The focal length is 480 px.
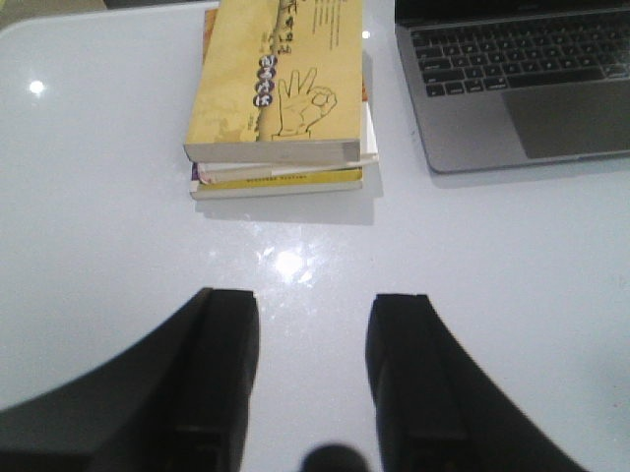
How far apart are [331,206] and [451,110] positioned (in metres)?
0.153

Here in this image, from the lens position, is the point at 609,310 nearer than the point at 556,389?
No

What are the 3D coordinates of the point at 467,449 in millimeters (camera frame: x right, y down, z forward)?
(22, 34, 70)

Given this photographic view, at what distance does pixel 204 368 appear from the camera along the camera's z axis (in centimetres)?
8.8

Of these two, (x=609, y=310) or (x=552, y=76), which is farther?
(x=552, y=76)

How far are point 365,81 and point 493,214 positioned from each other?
0.642ft

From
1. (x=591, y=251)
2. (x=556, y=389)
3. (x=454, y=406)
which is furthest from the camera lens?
(x=591, y=251)

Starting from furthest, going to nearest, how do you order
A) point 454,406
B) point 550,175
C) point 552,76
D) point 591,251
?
point 552,76 → point 550,175 → point 591,251 → point 454,406

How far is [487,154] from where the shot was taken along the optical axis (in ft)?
1.414

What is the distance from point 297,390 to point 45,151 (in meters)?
0.341

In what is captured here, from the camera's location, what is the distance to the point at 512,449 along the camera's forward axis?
68 millimetres

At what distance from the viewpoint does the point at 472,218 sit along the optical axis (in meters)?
0.408

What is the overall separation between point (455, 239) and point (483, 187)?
60 mm

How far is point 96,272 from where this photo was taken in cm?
40.3

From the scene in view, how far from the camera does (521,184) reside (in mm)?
423

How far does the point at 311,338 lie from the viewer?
362 millimetres

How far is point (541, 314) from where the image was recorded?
14.23 inches

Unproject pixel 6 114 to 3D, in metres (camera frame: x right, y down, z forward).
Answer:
(-0.323, -0.104, 0.509)

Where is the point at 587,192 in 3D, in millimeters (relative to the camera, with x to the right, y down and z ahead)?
(231, -18, 415)

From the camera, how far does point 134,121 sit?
49.3cm

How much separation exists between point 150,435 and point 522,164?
417 millimetres

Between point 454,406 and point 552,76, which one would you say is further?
point 552,76

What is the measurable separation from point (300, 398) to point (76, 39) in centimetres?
48.5
